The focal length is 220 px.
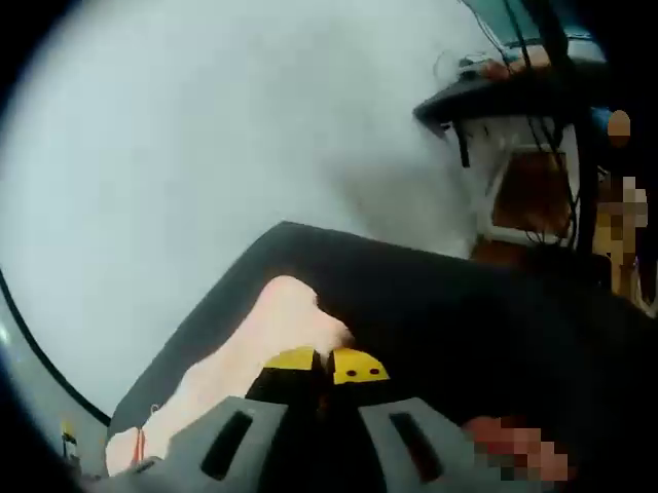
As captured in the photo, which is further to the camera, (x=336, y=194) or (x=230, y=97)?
(x=336, y=194)

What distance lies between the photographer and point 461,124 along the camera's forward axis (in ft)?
1.948

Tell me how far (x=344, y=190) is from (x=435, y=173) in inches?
17.91

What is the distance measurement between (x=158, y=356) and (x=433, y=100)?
1.237 metres

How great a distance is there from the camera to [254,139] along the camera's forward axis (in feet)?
1.642

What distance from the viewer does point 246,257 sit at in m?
0.478

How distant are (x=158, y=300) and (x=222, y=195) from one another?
1.147 ft

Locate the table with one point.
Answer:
(433,309)

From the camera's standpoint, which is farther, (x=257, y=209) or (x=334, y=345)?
(x=257, y=209)

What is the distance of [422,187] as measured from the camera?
0.781 meters

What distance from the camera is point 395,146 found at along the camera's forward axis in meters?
0.687

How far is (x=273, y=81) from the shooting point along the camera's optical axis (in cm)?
47.3

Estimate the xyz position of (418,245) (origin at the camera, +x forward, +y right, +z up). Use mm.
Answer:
(828, 366, 7)

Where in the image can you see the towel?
[242, 354]

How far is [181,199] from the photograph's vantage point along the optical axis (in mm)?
452

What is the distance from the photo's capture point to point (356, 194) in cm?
66.4

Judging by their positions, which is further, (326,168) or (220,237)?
(326,168)

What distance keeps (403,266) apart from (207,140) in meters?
0.555

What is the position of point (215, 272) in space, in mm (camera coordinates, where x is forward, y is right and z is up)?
(525, -303, -67)
